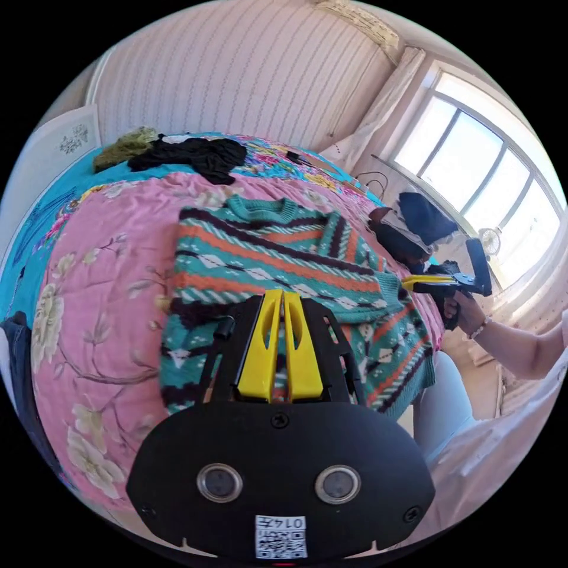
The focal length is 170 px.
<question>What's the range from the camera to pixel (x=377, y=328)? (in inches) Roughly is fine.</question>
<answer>12 in</answer>
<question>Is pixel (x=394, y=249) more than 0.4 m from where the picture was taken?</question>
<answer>yes</answer>
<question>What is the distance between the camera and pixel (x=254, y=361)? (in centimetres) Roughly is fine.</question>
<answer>7 cm</answer>
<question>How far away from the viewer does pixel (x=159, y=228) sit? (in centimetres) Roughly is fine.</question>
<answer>29 cm</answer>
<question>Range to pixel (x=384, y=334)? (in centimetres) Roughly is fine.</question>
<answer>30 cm</answer>
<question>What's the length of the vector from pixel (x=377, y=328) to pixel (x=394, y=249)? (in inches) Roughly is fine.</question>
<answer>18 in</answer>
